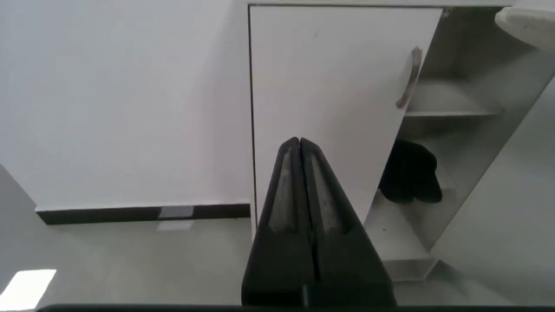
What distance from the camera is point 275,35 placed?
33.1 centimetres

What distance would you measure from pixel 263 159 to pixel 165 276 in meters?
0.52

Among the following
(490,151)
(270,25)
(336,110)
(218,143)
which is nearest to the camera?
(270,25)

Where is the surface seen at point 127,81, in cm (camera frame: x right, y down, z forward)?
(-31.3, -16.5, 58.9)

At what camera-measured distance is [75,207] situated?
2.713ft

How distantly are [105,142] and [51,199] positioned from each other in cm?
29.7

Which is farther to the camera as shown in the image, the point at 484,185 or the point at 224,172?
the point at 224,172

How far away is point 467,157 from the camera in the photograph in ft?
1.90

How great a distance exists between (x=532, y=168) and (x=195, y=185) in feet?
2.45

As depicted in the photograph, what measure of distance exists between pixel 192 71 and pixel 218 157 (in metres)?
0.24

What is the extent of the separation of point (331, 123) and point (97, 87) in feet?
1.64

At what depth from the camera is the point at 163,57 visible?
0.56 metres

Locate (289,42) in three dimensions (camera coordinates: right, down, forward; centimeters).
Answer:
(1.6, -14.2, 33.7)

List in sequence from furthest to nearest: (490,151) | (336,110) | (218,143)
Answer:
(218,143), (490,151), (336,110)

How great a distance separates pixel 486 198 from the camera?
54.4 cm

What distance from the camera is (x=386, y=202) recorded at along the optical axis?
2.654ft

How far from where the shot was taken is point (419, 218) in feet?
2.45

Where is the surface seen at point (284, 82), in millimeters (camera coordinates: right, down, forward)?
(12, -102, 371)

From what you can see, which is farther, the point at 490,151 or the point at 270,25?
the point at 490,151

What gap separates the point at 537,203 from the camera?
497 millimetres

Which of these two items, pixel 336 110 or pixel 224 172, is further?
pixel 224 172

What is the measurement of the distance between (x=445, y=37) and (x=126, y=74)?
27.11 inches

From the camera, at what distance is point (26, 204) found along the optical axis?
0.91 meters
